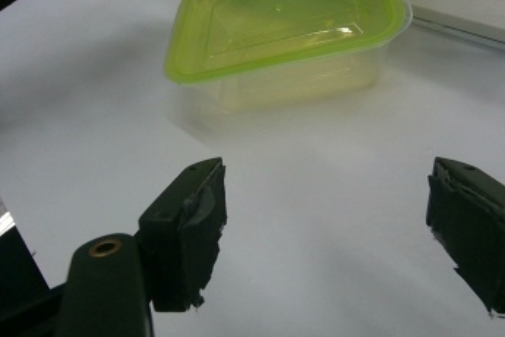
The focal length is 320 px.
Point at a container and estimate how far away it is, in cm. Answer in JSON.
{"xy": [283, 30], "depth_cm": 24.5}
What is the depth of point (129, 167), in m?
0.24
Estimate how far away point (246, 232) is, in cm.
19.1
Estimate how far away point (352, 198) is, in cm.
18.5
